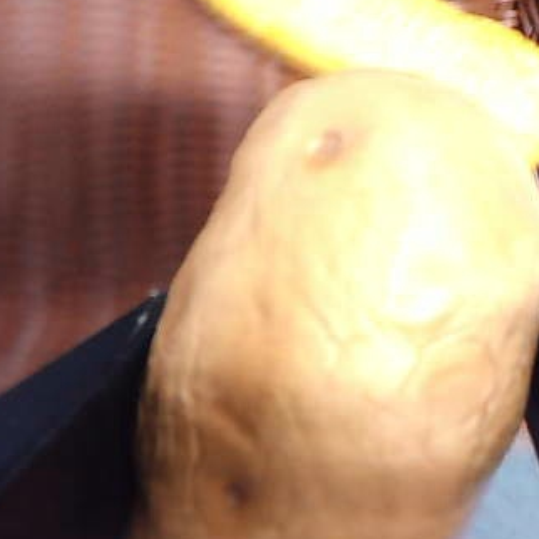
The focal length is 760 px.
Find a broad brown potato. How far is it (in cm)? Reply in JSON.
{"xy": [355, 328], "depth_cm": 8.6}
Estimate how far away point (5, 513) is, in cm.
7.7
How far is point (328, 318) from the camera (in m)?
0.09
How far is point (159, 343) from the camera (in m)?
0.10
